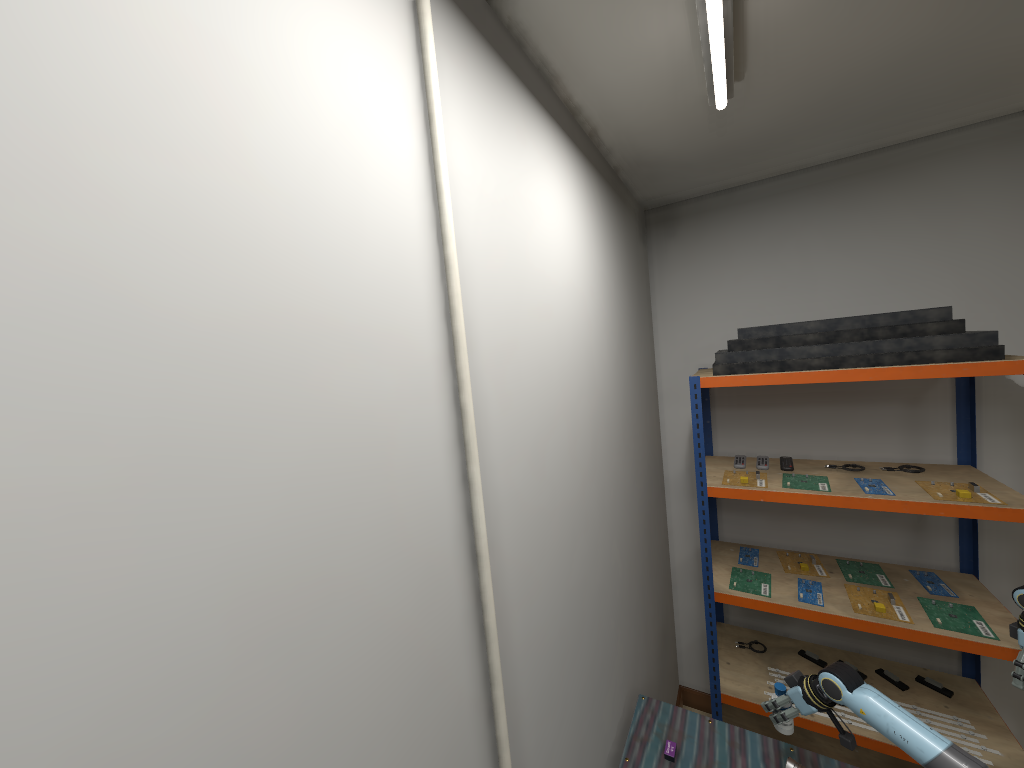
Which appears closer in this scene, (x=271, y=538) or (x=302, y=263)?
(x=271, y=538)

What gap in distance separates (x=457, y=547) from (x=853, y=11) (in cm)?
133.8

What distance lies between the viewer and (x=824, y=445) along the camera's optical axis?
1.70 meters

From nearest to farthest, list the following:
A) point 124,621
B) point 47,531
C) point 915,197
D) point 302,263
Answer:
1. point 47,531
2. point 124,621
3. point 302,263
4. point 915,197

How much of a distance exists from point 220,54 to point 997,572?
256.7cm

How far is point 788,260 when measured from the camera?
1.69 m

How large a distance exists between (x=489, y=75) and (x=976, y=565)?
230.2 cm

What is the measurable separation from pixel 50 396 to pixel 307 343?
0.580 ft

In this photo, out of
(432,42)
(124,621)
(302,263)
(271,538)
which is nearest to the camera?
(124,621)

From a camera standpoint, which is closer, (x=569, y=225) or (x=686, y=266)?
(x=569, y=225)

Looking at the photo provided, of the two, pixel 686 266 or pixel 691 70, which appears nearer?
pixel 691 70

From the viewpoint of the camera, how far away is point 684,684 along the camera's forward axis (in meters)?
2.11

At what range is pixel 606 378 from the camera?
1.26m

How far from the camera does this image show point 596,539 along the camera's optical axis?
3.616ft

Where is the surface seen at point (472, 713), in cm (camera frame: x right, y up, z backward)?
(-5.9, -49.3, -58.9)

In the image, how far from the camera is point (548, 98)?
965mm

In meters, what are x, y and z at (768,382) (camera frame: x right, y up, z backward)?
(0.902, 0.005, -1.385)

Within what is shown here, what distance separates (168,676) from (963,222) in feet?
7.69

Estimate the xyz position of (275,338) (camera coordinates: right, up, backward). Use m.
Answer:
(-0.220, 0.042, -0.367)

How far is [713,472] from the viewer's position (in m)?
1.67

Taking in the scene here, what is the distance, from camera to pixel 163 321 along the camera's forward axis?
0.971 feet

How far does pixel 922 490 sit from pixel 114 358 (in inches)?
77.04

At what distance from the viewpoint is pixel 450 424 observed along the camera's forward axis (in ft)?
1.90
